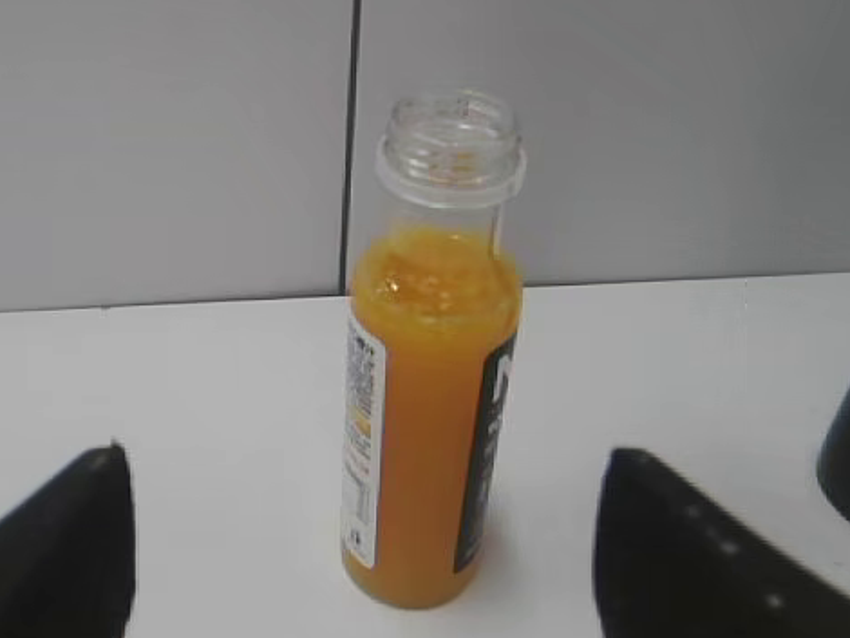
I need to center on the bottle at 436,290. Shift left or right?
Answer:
Right.
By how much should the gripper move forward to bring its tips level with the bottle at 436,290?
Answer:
About 12.7cm.
